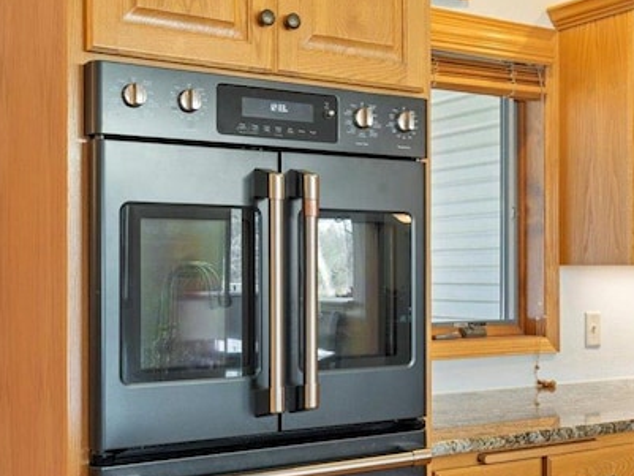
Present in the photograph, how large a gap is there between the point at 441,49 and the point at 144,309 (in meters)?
1.57

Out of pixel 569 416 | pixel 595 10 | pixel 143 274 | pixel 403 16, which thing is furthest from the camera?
pixel 595 10

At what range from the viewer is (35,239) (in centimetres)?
170

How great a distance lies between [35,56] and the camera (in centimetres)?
173

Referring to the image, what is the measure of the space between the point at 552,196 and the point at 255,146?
158 cm

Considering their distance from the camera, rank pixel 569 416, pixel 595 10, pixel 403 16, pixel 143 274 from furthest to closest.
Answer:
pixel 595 10, pixel 569 416, pixel 403 16, pixel 143 274

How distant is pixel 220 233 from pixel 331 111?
35 centimetres

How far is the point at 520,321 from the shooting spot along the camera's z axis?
3124 mm

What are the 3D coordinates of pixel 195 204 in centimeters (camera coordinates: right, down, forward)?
(-21, -6, 166)

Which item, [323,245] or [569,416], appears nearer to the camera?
[323,245]

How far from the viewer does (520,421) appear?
8.06 ft

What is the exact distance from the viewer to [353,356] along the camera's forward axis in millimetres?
1870

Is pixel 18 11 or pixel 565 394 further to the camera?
pixel 565 394

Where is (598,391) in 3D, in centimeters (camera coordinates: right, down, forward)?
(90, 49, 304)

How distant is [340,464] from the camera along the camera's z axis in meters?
1.80

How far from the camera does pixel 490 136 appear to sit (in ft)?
10.2

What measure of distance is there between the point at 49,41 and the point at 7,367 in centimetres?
64

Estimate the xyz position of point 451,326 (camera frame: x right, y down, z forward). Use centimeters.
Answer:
(42, 28, 297)

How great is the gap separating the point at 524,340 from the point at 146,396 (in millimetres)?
1711

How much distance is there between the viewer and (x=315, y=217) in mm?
1757

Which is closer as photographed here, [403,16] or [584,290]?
[403,16]

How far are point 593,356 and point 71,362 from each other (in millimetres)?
2159

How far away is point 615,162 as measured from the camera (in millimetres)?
2964
